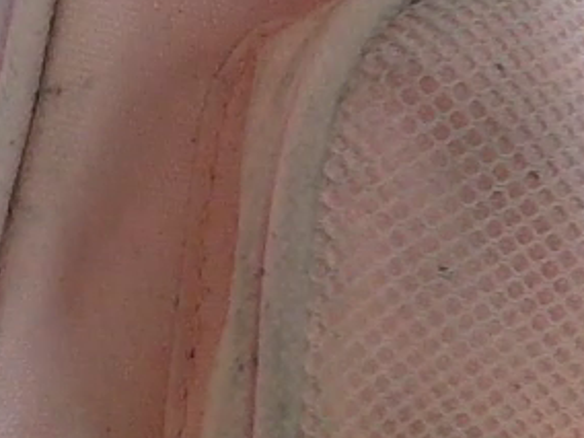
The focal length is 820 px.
Query: What's the z-distance of the point at [262, 389] from the camera? Use inches.
Result: 3.5 in
Query: What's the z-distance of the point at [264, 334] from the camera? Use inches.
Result: 3.5 in
Query: What's the z-distance of the point at [319, 352] from the camera? Use inches.
Result: 3.6 in
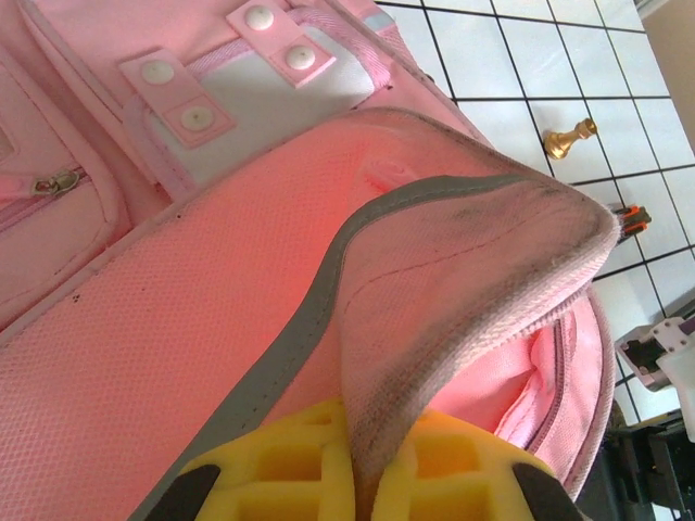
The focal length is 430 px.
Query: What's the z-distance of the point at [515, 114] from the camera? Use inches.
Result: 17.2 in
Query: What's the z-distance of the point at [641, 390] from the camera? Use inches.
Result: 16.5 in
Query: What's the z-distance of the point at [515, 469] from the camera? Use inches.
Result: 2.5 in
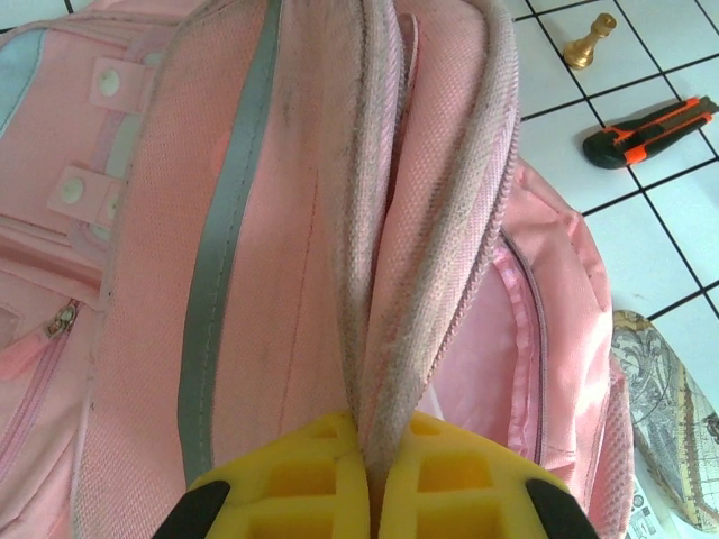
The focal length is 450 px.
Query: What's the z-distance of the point at [620, 51] from the camera? Use inches.
Result: 17.3 in
Query: What's the z-distance of the point at [692, 199] from the camera? Use inches.
Result: 15.9 in
Query: What's the z-distance of the point at [670, 514] from the camera? Use inches.
Result: 12.1 in
